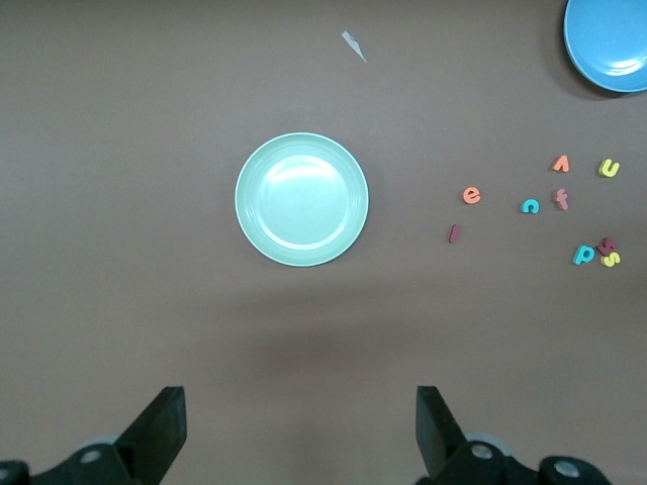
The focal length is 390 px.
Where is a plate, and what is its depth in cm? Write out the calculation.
Location: (301, 189)
Endpoints: (271, 139), (331, 259)
Apparent span = √((331 − 271)² + (259 − 139)²) = 134 px
True span ≈ 19.8 cm
Depth = focal length × true span / apparent span = 390 × 19.8 / 134 = 57.6 cm
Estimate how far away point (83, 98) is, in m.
0.582
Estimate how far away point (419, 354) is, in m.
0.638
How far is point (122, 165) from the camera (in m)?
0.595
